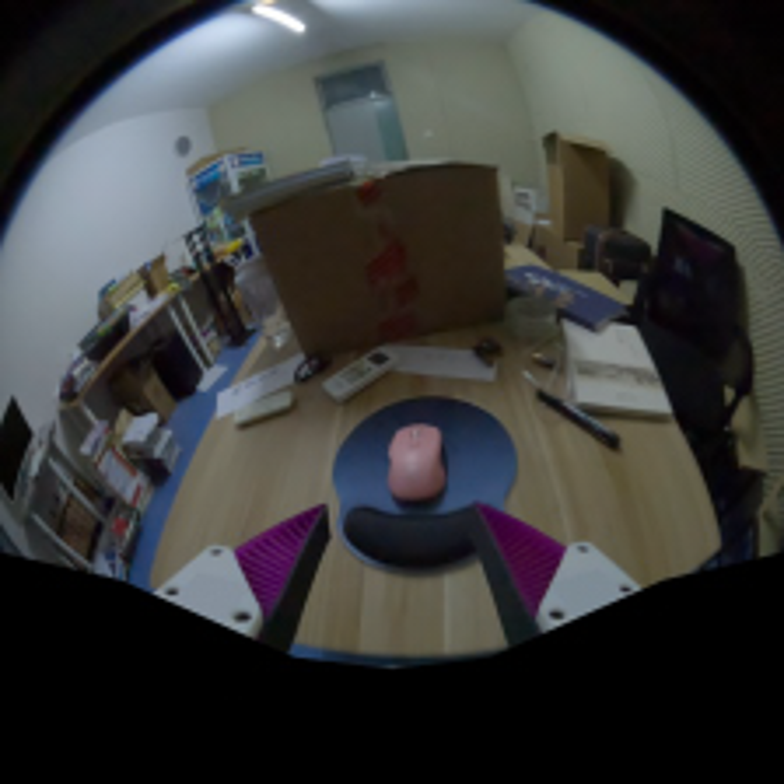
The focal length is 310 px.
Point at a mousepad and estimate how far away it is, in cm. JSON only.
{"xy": [481, 460], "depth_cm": 35.5}
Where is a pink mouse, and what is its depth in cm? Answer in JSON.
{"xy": [418, 470], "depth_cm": 32.3}
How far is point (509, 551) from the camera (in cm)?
10.2
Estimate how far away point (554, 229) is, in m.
1.822
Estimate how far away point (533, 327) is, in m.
0.496
